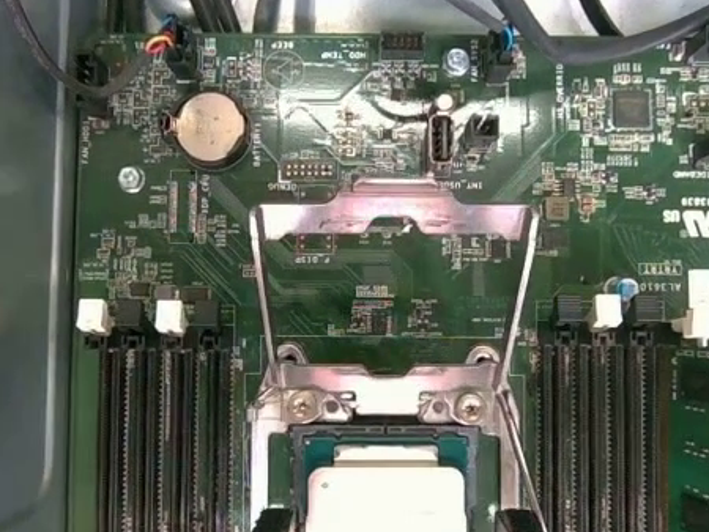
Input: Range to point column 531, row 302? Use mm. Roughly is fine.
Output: 180
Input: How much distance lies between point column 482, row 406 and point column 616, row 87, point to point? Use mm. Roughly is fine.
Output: 102
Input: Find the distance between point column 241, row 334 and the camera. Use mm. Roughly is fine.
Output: 179
